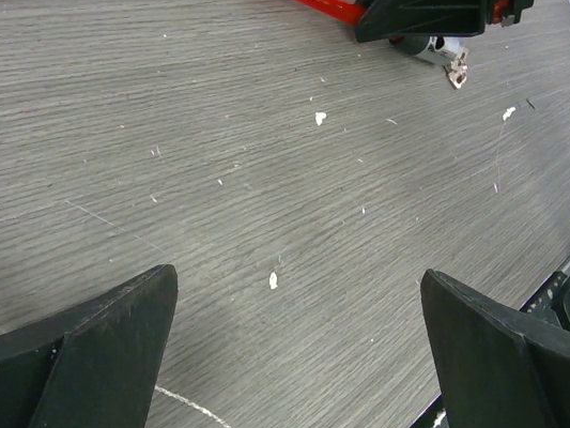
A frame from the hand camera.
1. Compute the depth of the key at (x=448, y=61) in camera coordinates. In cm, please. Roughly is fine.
about 34 cm
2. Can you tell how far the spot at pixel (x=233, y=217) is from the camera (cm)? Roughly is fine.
about 21 cm
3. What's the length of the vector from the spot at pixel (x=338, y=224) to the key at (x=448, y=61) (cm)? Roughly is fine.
about 19 cm
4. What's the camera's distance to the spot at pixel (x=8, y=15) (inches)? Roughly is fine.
about 7 in
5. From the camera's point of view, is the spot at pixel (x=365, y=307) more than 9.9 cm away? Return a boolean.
true
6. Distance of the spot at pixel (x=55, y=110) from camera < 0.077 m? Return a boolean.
false
